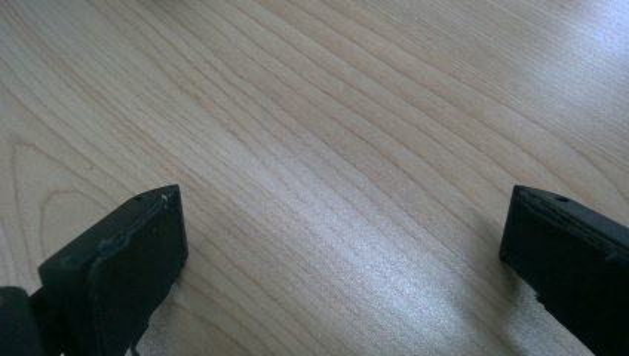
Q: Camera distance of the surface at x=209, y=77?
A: 12.8cm.
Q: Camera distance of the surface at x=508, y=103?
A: 12.2cm.
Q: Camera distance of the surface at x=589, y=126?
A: 11.7cm.
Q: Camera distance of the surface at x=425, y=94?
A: 12.4cm.
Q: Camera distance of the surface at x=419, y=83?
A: 12.7cm.
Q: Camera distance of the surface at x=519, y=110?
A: 12.0cm.
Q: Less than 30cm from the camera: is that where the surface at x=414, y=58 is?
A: Yes.
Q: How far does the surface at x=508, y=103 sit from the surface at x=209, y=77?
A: 11.6cm.
